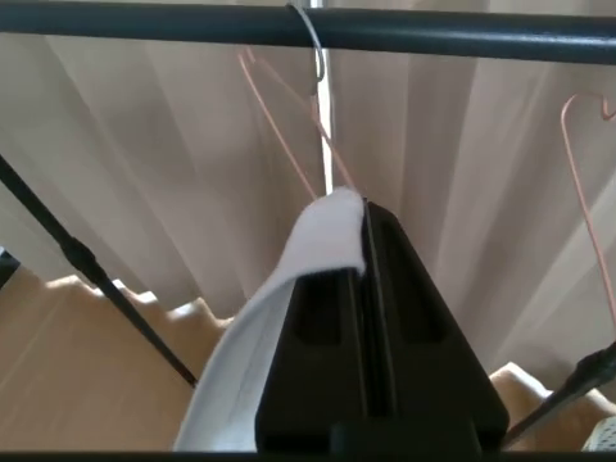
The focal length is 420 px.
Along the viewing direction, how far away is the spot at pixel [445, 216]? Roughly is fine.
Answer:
About 70 centimeters.
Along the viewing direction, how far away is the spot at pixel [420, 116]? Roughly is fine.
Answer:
About 59 centimeters.
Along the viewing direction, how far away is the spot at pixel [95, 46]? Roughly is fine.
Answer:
About 65 centimeters.
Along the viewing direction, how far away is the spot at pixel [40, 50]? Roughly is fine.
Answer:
About 68 centimeters.
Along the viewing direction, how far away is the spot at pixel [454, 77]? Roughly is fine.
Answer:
About 50 centimeters.
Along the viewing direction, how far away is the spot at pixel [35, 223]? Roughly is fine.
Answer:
About 128 centimeters.
